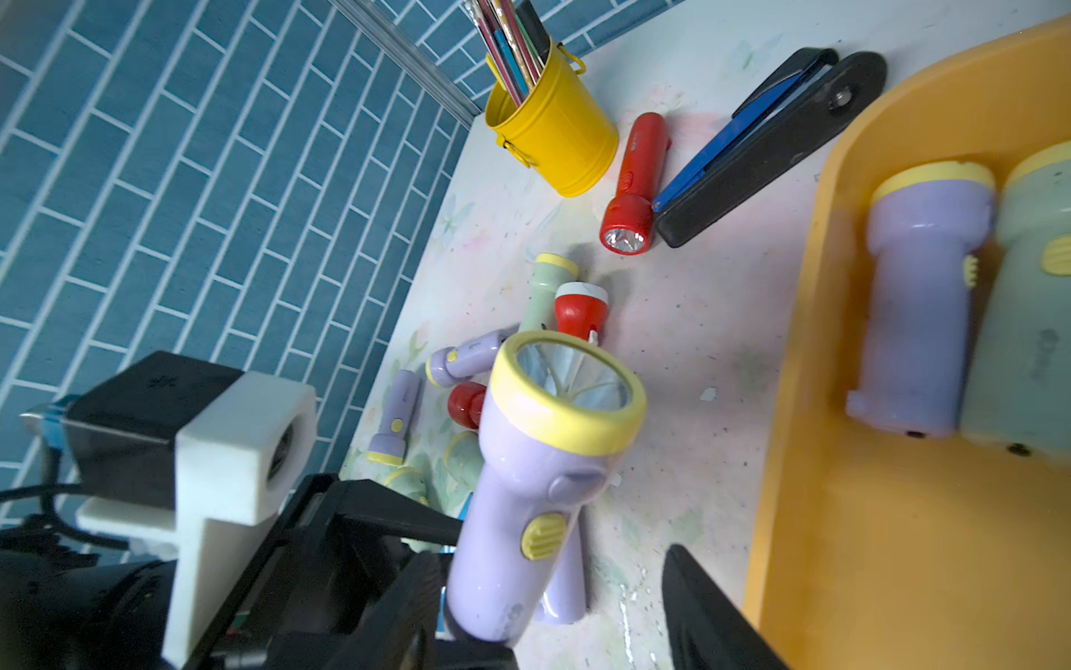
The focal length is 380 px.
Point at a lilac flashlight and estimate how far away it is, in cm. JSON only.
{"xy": [921, 302], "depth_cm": 17.9}
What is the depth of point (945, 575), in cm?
16.9
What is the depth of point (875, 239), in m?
0.201
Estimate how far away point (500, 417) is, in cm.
10.3
